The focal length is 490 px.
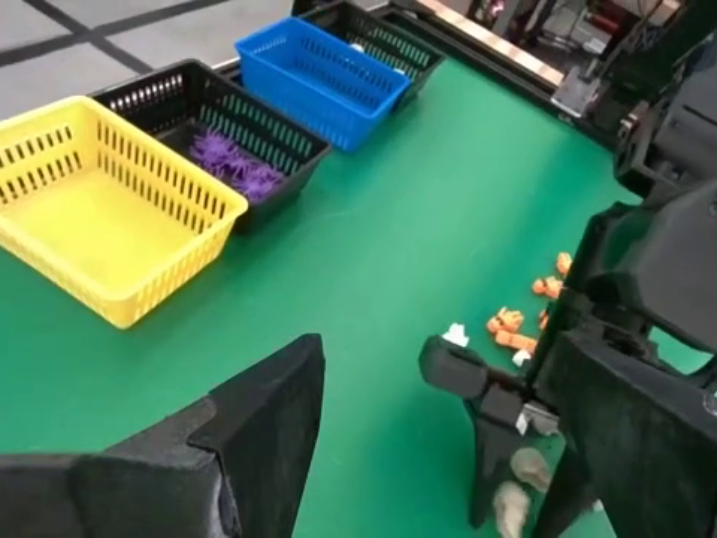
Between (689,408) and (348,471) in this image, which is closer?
(689,408)

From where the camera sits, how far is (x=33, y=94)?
59.10 inches

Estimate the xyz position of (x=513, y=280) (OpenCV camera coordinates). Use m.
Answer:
(0.148, 0.011, 0.451)

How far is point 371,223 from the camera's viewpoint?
0.44 m

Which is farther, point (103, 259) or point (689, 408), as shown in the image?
point (103, 259)

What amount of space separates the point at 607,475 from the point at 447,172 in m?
0.48

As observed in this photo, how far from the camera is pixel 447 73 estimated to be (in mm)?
703

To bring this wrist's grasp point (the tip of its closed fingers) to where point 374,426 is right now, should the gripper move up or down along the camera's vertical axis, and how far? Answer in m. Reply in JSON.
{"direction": "down", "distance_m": 0.084}

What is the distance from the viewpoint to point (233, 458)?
62 millimetres

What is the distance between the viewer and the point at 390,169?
505mm

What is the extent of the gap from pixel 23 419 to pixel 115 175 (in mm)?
180

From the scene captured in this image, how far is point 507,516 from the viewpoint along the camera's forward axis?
0.946ft

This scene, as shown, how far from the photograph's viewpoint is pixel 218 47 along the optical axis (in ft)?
6.46

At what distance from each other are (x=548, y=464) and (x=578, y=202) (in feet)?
1.18

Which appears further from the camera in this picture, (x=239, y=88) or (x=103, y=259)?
(x=239, y=88)

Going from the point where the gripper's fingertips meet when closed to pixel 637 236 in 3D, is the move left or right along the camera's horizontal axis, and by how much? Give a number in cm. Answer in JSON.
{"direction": "right", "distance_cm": 9.7}

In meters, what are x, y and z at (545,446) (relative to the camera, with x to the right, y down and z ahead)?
(0.137, 0.130, 0.343)

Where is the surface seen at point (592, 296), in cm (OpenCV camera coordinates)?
(12.7, 1.5, 25.4)

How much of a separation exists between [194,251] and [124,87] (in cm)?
15.8

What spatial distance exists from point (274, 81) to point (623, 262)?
36.2 centimetres

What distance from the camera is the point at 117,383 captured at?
0.949 feet

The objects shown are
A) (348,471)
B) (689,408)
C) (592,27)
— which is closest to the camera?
(689,408)

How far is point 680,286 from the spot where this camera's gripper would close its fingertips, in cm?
13.1

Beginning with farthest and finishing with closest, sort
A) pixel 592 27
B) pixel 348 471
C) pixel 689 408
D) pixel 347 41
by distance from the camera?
pixel 592 27 → pixel 347 41 → pixel 348 471 → pixel 689 408

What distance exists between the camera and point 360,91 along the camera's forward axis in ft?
1.74

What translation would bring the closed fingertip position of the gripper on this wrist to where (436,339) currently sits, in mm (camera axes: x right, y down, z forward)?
(28, 22, 175)

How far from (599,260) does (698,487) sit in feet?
0.63
